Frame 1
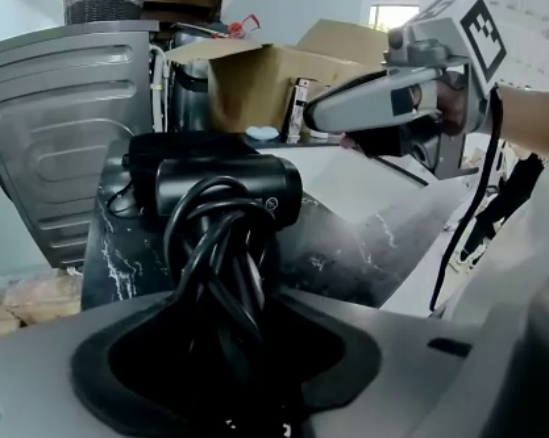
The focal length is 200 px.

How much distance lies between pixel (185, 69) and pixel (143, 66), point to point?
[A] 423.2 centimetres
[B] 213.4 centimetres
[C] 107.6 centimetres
C
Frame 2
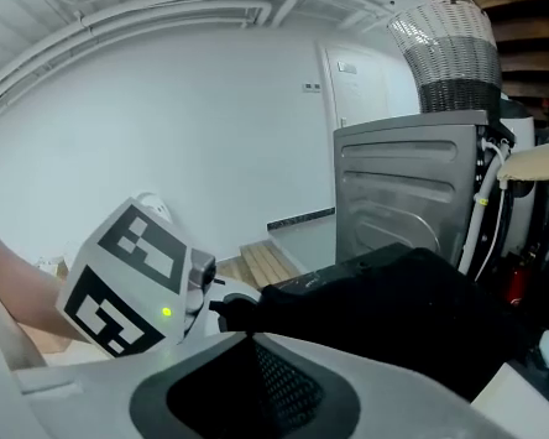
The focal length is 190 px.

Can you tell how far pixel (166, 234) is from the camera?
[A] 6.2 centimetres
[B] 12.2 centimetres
B
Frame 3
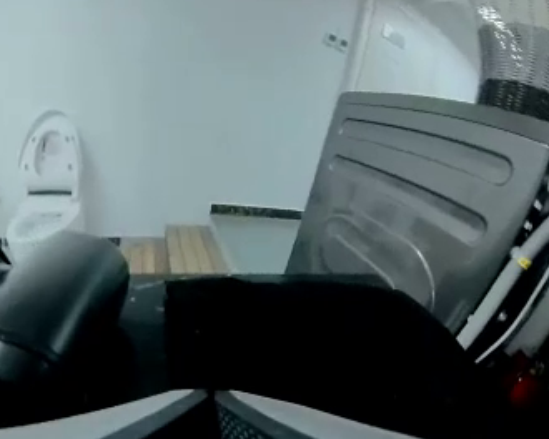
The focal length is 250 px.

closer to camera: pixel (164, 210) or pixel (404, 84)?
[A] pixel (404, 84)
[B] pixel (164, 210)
B
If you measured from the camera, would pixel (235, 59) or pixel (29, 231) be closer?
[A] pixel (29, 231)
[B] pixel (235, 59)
A
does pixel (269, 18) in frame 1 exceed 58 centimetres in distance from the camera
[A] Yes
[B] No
A
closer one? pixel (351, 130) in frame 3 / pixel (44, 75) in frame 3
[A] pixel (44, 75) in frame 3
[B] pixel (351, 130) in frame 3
B
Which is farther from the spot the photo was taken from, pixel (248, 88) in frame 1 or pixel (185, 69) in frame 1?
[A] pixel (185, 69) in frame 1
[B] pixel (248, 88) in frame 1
A
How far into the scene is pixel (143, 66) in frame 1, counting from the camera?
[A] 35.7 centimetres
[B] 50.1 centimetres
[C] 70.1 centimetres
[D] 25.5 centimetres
A
